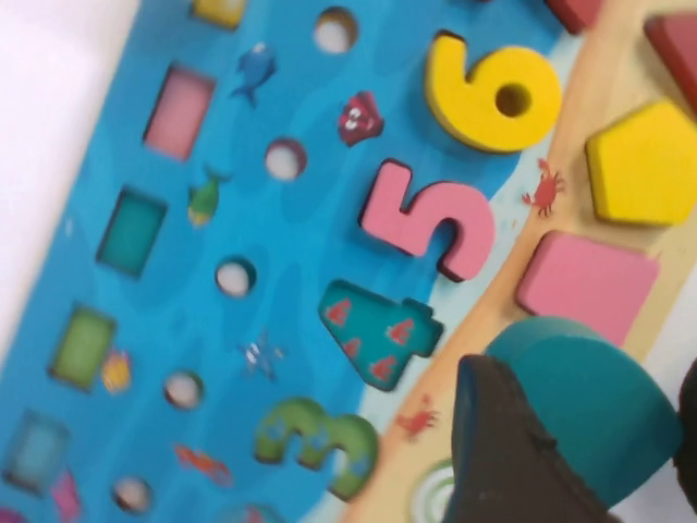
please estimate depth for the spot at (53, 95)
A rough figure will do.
19 centimeters
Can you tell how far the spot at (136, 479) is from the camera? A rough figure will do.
21 centimeters
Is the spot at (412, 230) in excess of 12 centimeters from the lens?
yes
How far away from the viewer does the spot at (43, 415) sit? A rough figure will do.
20 centimeters
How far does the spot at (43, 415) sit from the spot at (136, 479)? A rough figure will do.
3 centimeters
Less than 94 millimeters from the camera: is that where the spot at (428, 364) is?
no
